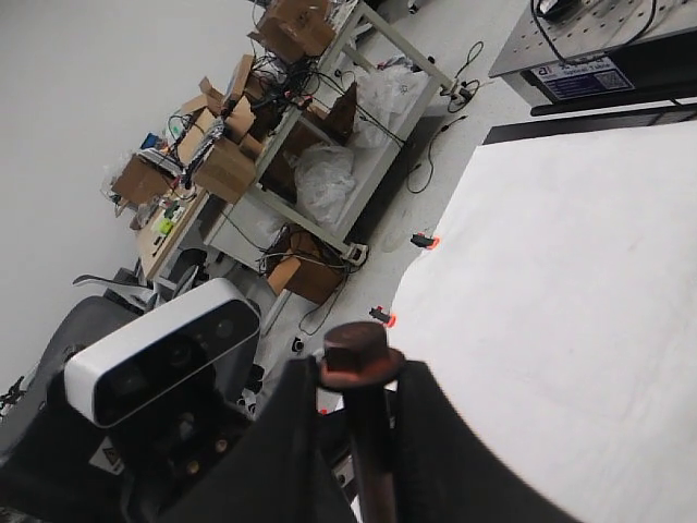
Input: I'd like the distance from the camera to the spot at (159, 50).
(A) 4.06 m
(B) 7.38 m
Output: (A) 4.06 m
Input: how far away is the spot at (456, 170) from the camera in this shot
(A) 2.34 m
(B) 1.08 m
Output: (A) 2.34 m
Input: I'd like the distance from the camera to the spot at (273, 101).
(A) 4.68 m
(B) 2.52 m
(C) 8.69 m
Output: (B) 2.52 m
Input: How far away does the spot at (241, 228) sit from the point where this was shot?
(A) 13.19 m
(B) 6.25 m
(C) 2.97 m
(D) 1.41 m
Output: (C) 2.97 m
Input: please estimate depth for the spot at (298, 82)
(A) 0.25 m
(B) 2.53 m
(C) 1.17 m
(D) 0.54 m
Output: (B) 2.53 m
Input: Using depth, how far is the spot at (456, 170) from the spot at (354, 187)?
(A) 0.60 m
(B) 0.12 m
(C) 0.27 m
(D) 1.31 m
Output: (A) 0.60 m
